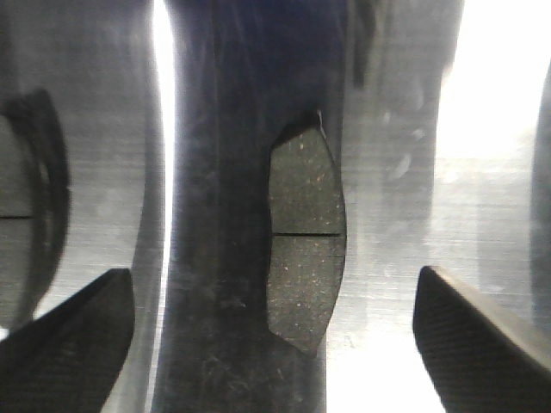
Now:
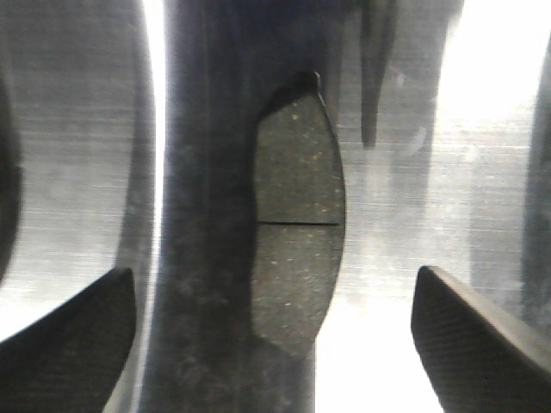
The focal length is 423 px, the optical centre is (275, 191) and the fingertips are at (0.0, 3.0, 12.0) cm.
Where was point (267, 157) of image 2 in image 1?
[279, 179]
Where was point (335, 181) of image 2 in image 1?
[336, 198]
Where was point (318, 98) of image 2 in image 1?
[320, 131]
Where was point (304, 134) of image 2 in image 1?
[309, 160]
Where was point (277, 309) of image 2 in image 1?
[290, 309]
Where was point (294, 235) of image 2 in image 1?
[303, 244]
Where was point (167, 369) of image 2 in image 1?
[192, 368]
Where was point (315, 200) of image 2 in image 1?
[320, 214]
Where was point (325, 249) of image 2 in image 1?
[329, 256]
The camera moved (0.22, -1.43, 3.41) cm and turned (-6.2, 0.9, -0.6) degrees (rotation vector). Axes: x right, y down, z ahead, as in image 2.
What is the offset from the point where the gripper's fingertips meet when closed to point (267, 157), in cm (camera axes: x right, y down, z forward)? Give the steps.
In image 1: (279, 179)
Lens distortion: small
Corrected for the turn = (279, 179) rotated by (6.2, -0.9, 0.6) degrees = (273, 133)
Disparity in y = 133 - 157 = -24 px
Pixels from centre = 133 - 191 = -58 px
Depth = (focal length * move down - pixels from centre * move ahead) / disparity = (423 * (-1.43) - (-58) * 3.41) / (-24) = (-604.89 - (-197.78)) / (-24) = -407.11 / (-24) = 17.0 cm
Right of the camera = (x - centre x) * depth / focal length = (267 - 275) * 17.0 / 423 = -0.3 cm
Down from the camera = (y - centre y) * depth / focal length = (157 - 191) * 17.0 / 423 = -1.4 cm
From the fingertips = (right, down, depth) - fingertips = (-0.3, -1.4, 17.0) - (0.0, 3.0, 12.0) = (-0.3, -4.4, 5.0) cm
Would closing now pinch that exact spot? no
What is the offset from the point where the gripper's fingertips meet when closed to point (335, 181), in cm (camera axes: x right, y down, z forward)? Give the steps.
In image 1: (336, 198)
Lens distortion: small
Corrected for the turn = (336, 198) rotated by (6.2, -0.9, 0.6) degrees = (330, 153)
Disparity in y = 153 - 181 = -28 px
Pixels from centre = 153 - 191 = -38 px
Depth = (focal length * move down - pixels from centre * move ahead) / disparity = (423 * (-1.43) - (-38) * 3.41) / (-28) = (-604.89 - (-129.58)) / (-28) = -475.31 / (-28) = 17.0 cm
Right of the camera = (x - centre x) * depth / focal length = (335 - 275) * 17.0 / 423 = 2.4 cm
Down from the camera = (y - centre y) * depth / focal length = (181 - 191) * 17.0 / 423 = -0.4 cm
From the fingertips = (right, down, depth) - fingertips = (2.4, -0.4, 17.0) - (0.0, 3.0, 12.0) = (2.4, -3.4, 5.0) cm
Would closing now pinch that exact spot? no
